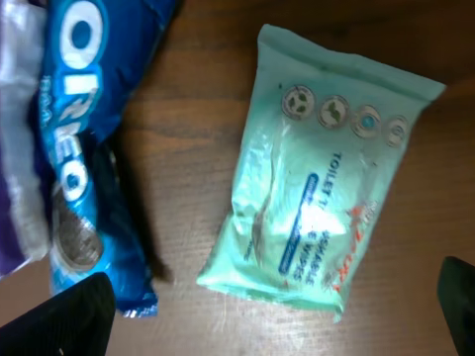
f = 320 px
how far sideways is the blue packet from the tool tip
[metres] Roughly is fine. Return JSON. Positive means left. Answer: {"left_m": 0.07}
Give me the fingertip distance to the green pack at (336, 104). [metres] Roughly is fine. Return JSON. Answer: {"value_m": 0.09}
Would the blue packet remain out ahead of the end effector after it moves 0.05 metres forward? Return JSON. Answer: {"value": true}
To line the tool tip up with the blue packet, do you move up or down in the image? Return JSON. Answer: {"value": "up"}
